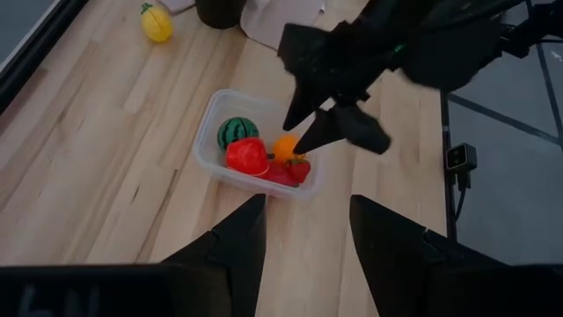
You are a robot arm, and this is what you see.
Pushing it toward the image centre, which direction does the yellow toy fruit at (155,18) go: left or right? right
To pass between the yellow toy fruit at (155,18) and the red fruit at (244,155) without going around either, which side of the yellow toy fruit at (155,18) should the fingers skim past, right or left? right
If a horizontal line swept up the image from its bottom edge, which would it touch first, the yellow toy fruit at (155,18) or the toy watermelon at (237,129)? the toy watermelon
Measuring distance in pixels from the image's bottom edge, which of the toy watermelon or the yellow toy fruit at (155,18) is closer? the toy watermelon
